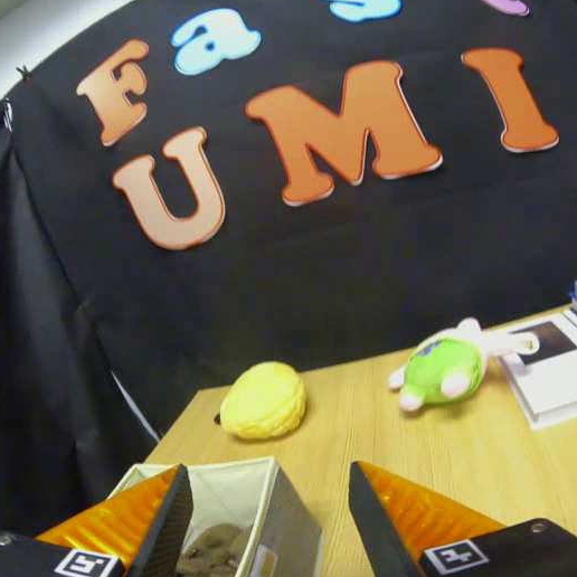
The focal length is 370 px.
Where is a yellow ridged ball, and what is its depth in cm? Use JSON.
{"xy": [263, 407], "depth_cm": 58.0}
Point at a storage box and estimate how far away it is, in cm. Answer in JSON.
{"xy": [243, 494], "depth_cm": 33.3}
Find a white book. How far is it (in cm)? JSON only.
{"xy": [566, 379], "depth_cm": 37.7}
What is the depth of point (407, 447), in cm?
46.4
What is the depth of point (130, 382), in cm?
114.8
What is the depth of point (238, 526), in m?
0.359
